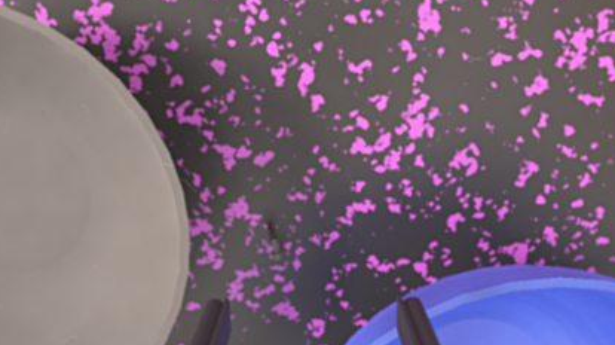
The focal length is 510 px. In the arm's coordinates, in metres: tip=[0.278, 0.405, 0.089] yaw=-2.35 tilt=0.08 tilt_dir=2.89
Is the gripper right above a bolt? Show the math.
Bolt: pixel (274, 240)
Where the gripper would land: (303, 202)
Error right in the image ≈ -0.012 m
Error up in the image ≈ -0.015 m
Image right, in the arm's axes = (cos(yaw), sin(yaw)) = (cos(-2.35), sin(-2.35)) = (-0.703, -0.711)
Image up, in the arm's axes = (-sin(yaw), cos(yaw)) = (0.711, -0.703)
Move = error right × image right + error up × image up = -0.012 × (-0.703, -0.711) + (-0.015) × (0.711, -0.703) = (-0.002, 0.019) m
New position = tip + move = (0.278, 0.405) + (-0.002, 0.019) = (0.276, 0.424) m
Distance to move = √((-0.002)² + 0.019²) = 0.019 m
Lined up (within 0.02 m)? 0.019 < 0.02, so yes
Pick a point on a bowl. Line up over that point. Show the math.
Bowl: pixel (39, 213)
Where the gripper would land: (303, 202)
Error right in the image ≈ -0.105 m
Error up in the image ≈ 0.000 m
Image right, in the arm's axes = (cos(yaw), sin(yaw)) = (cos(-2.35), sin(-2.35)) = (-0.703, -0.711)
Image up, in the arm's axes = (-sin(yaw), cos(yaw)) = (0.711, -0.703)
Move = error right × image right + error up × image up = -0.105 × (-0.703, -0.711) + 0.000 × (0.711, -0.703) = (0.074, 0.075) m
New position = tip + move = (0.278, 0.405) + (0.074, 0.075) = (0.352, 0.480) m
Distance to move = √(0.074² + 0.075²) = 0.105 m
Lined up already (within 0.02 m)? 0.105 ≥ 0.02, so no
